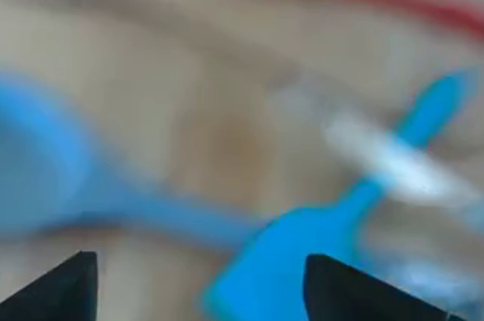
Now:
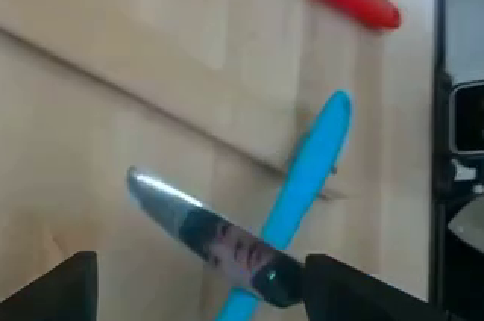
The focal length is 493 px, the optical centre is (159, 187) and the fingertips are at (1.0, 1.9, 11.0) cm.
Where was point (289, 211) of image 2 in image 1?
[419, 126]
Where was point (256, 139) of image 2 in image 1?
[379, 93]
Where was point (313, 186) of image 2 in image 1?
[439, 117]
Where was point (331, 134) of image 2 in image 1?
[448, 96]
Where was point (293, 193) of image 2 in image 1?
[419, 118]
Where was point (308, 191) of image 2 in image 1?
[435, 118]
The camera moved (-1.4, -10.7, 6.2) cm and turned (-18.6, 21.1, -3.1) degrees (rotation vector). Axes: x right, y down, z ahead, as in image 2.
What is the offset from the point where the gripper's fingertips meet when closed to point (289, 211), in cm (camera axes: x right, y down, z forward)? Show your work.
Match in image 1: (419, 126)
Lens distortion: small
With the camera's turn undone = (419, 126) rotated by (18.6, -21.1, 3.1) degrees = (235, -23)
Disparity in y = -23 − 211 = -234 px
Pixels from centre = -23 − 187 = -210 px
Depth = (focal length × move down − pixels from centre × move ahead) / disparity = (493 × (-10.7) − (-210) × 6.2) / (-234) = (-5275.1 − (-1302)) / (-234) = -3973.1 / (-234) = 17.0 cm
Right of the camera = (x − centre x) × depth / focal length = (289 − 159) × 17.0 / 493 = 4.5 cm
Down from the camera = (y − centre y) × depth / focal length = (211 − 187) × 17.0 / 493 = 0.8 cm
From the fingertips = (right, down, depth) − fingertips = (4.5, 0.8, 17.0) − (1.0, 1.9, 11.0) = (3.5, -1.1, 6.0) cm
Would closing now pinch that exact spot? no
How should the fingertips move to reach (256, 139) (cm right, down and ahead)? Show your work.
Match in image 1: (379, 93)
Lens distortion: small
With the camera's turn undone = (379, 93) rotated by (18.6, -21.1, 3.1) degrees = (205, -65)
Disparity in y = -65 − 139 = -204 px
Pixels from centre = -65 − 187 = -252 px
Depth = (focal length × move down − pixels from centre × move ahead) / disparity = (493 × (-10.7) − (-252) × 6.2) / (-204) = (-5275.1 − (-1562.4)) / (-204) = -3712.7 / (-204) = 18.2 cm
Right of the camera = (x − centre x) × depth / focal length = (256 − 159) × 18.2 / 493 = 3.6 cm
Down from the camera = (y − centre y) × depth / focal length = (139 − 187) × 18.2 / 493 = -1.8 cm
From the fingertips = (right, down, depth) − fingertips = (3.6, -1.8, 18.2) − (1.0, 1.9, 11.0) = (2.6, -3.7, 7.2) cm
Would closing now pinch that exact spot? no
